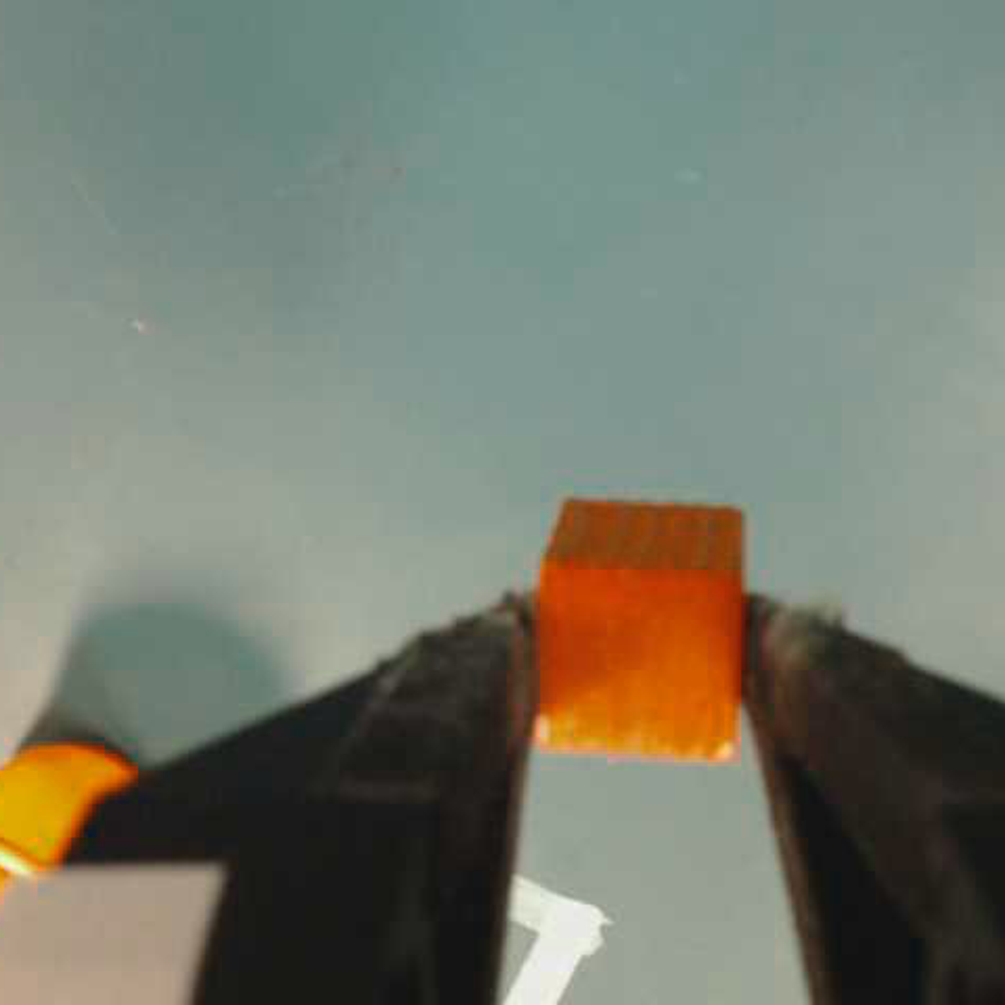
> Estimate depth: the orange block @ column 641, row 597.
13.5 centimeters
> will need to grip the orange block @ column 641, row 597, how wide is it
2.0 centimeters
